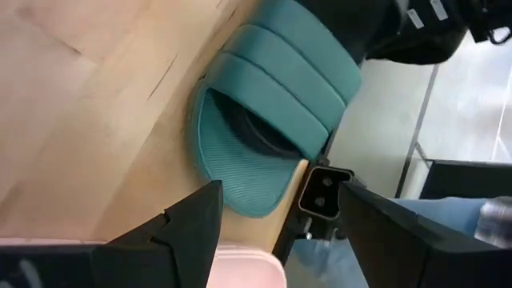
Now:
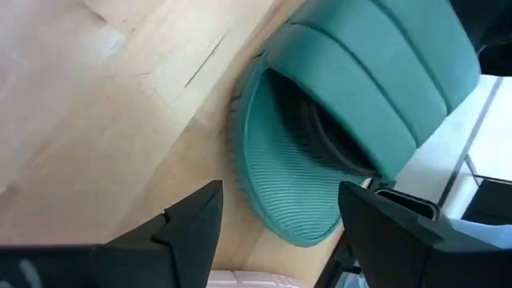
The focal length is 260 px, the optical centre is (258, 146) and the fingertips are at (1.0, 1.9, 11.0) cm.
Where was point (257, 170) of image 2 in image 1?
[211, 159]
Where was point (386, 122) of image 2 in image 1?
[300, 114]
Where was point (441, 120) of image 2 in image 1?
[342, 111]
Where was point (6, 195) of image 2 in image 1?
[10, 195]
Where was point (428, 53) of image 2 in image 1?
[320, 64]
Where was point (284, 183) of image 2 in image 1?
[234, 169]
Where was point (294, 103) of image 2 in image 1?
[233, 110]
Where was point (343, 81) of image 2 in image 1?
[264, 92]
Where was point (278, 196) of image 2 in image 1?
[231, 179]
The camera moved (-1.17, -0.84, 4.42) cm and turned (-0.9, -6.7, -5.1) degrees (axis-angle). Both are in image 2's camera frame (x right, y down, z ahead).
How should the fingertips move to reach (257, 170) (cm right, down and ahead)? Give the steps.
In image 1: (211, 159)
Lens distortion: small
With the camera's turn undone = (211, 159) rotated by (0.9, 6.7, 5.1) degrees = (241, 152)
Shift in y = 152 − 170 = -18 px
Pixels from centre = 152 − 146 = 6 px
Depth = (focal length × move down − pixels from centre × move ahead) / shift = (260 × (-0.84) − 6 × 4.42) / (-18) = (-218.4 − 26.52) / (-18) = -244.92 / (-18) = 13.6 cm
Right of the camera = (x − centre x) × depth / focal length = (257 − 258) × 13.6 / 260 = -0.1 cm
Down from the camera = (y − centre y) × depth / focal length = (170 − 146) × 13.6 / 260 = 1.3 cm
From the fingertips = (right, down, depth) − fingertips = (-0.1, 1.3, 13.6) − (1.0, 1.9, 11.0) = (-1.1, -0.6, 2.6) cm
Would the fingertips close on that exact spot? no
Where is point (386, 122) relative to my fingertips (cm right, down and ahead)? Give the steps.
In image 1: (300, 114)
Lens distortion: small
With the camera's turn undone = (300, 114) rotated by (0.9, 6.7, 5.1) degrees = (335, 114)
Shift in x = 335 − 386 = -51 px
Pixels from centre = 335 − 258 = 77 px
Depth = (focal length × move right − pixels from centre × move ahead) / shift = (260 × (-1.17) − 77 × 4.42) / (-51) = (-304.2 − 340.34) / (-51) = -644.54 / (-51) = 12.6 cm
Right of the camera = (x − centre x) × depth / focal length = (386 − 258) × 12.6 / 260 = 6.2 cm
Down from the camera = (y − centre y) × depth / focal length = (122 − 146) × 12.6 / 260 = -1.2 cm
From the fingertips = (right, down, depth) − fingertips = (6.2, -1.2, 12.6) − (1.0, 1.9, 11.0) = (5.2, -3.1, 1.6) cm
Would the fingertips close on that exact spot? no
